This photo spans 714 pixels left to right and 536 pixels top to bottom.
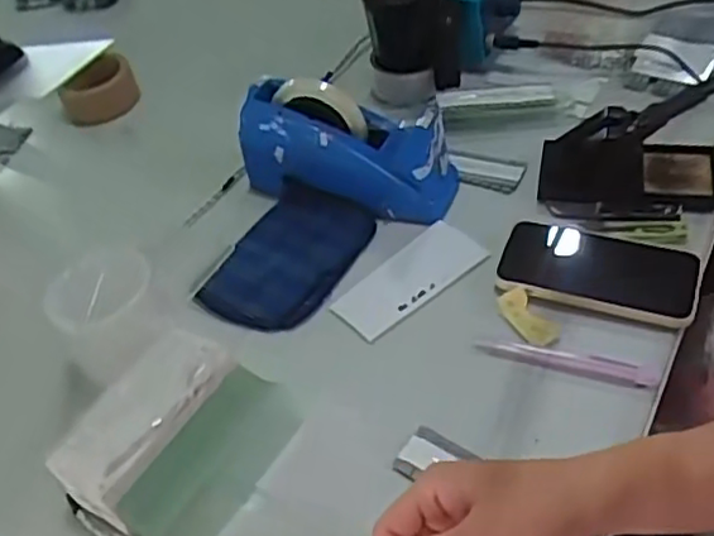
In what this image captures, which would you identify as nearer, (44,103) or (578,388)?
(578,388)

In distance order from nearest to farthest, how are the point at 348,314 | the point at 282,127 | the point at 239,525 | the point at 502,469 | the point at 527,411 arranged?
1. the point at 502,469
2. the point at 239,525
3. the point at 527,411
4. the point at 348,314
5. the point at 282,127

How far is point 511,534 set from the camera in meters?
0.40

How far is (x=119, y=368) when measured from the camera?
24.17 inches

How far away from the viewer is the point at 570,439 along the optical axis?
1.901 feet

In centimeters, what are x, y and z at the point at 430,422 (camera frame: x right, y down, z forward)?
(5.8, 12.2, 59.9)

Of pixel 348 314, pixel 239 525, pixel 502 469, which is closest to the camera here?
pixel 502 469

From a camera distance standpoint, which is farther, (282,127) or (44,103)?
(44,103)

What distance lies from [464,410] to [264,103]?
35.4cm

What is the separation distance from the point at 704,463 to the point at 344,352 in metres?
0.30

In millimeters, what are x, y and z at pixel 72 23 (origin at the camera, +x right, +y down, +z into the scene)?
(-438, -377, 1161)

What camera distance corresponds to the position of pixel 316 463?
57.5 centimetres

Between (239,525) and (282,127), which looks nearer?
(239,525)

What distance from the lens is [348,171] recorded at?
0.73 meters

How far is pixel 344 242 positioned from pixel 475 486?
0.33m

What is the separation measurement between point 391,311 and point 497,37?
407 mm

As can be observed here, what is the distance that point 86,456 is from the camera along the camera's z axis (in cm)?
52.7

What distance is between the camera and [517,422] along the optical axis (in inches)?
23.20

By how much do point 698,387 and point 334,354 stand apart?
0.58m

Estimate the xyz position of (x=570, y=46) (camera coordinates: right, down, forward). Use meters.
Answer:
(0.260, -0.270, 0.928)

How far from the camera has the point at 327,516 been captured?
545 mm

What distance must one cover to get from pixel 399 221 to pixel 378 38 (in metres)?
0.24

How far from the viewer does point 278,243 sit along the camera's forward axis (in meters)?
0.73
